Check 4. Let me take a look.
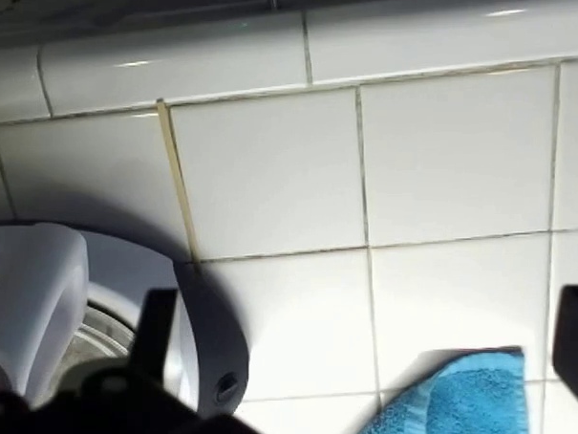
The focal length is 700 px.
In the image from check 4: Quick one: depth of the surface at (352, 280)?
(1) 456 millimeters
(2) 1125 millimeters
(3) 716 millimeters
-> 1
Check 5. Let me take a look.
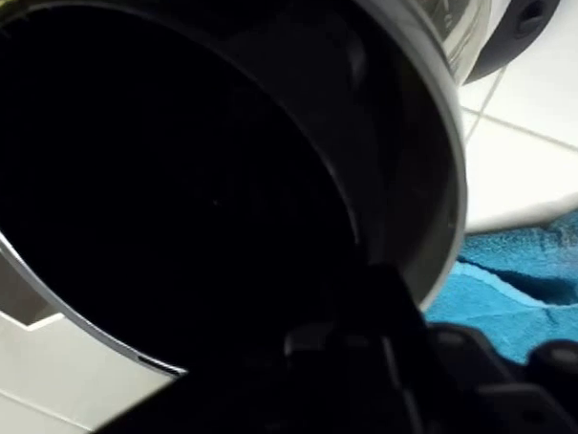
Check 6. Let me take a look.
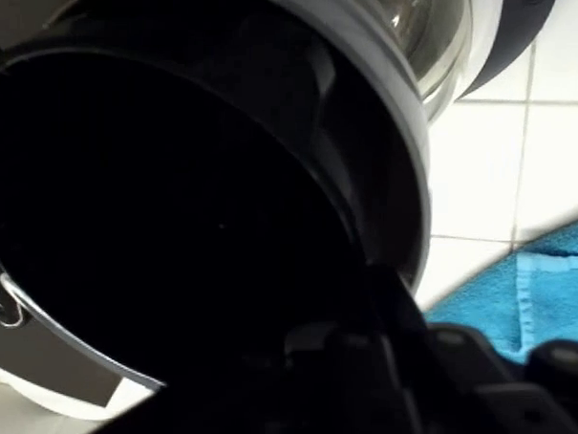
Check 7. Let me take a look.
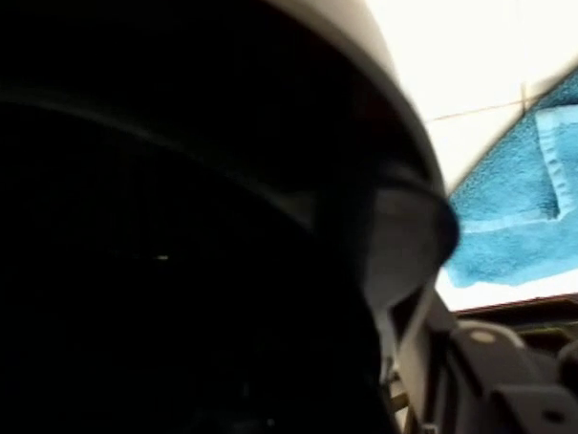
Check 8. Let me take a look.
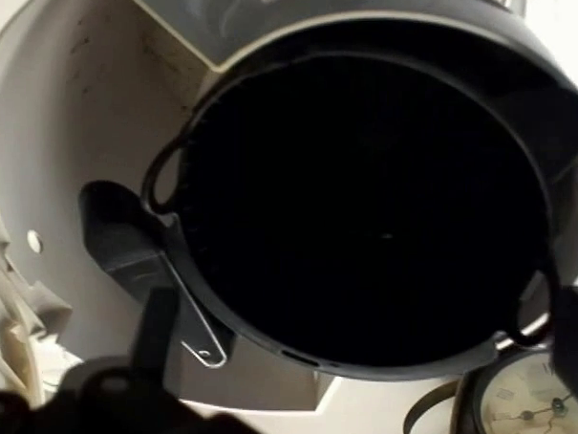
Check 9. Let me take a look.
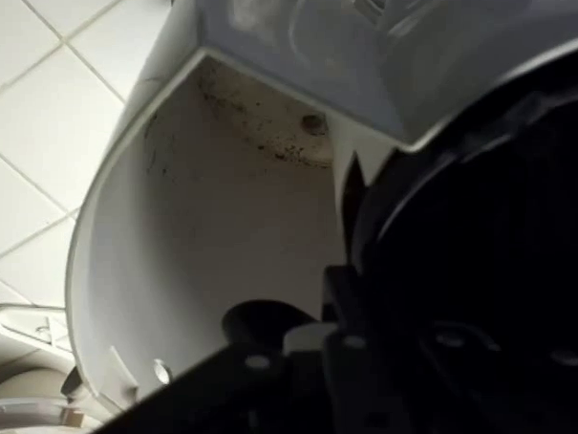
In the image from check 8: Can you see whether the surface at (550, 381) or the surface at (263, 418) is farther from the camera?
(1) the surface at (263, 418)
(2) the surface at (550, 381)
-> 1
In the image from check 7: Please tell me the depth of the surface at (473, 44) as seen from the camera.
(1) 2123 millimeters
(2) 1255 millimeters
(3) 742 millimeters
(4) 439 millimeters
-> 4
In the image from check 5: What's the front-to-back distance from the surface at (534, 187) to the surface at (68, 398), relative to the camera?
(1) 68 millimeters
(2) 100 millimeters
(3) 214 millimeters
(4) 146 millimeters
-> 4
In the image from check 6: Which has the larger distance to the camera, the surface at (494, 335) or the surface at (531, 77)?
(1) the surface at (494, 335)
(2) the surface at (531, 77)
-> 1
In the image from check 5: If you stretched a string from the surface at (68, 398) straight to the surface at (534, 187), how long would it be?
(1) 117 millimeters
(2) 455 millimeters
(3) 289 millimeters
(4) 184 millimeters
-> 2
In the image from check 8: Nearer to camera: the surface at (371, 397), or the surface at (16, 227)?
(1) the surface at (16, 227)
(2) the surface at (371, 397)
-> 1
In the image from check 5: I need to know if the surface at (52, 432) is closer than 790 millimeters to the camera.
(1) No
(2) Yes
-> 2
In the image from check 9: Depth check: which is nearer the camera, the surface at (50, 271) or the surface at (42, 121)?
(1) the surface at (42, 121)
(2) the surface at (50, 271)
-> 1
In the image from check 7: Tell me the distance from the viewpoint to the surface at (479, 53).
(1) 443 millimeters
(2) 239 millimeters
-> 1
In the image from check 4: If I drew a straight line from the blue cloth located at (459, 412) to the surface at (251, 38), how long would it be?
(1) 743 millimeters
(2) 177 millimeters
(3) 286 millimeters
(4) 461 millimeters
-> 3
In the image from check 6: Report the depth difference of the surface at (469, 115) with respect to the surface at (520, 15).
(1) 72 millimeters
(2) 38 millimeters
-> 1
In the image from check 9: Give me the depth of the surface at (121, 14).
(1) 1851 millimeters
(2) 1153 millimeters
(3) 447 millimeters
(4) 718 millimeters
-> 3
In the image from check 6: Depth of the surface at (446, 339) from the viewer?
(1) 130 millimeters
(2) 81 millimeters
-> 1
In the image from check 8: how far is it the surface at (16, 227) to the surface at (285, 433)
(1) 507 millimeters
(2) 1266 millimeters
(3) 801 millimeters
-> 1
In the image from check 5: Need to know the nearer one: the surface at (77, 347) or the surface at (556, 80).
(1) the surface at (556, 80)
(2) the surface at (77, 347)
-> 1
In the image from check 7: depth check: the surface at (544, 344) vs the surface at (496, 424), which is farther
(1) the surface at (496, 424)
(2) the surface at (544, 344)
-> 2
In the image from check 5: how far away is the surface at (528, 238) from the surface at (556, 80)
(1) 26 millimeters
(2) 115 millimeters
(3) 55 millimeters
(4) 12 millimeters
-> 2
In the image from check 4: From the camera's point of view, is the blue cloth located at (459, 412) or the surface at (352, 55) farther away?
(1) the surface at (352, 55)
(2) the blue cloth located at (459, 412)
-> 2
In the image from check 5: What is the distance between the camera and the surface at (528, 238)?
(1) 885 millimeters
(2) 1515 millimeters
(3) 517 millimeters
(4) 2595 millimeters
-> 3
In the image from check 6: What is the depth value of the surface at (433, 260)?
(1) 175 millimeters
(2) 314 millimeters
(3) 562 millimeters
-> 3
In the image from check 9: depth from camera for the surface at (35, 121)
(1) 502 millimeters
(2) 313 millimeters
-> 1
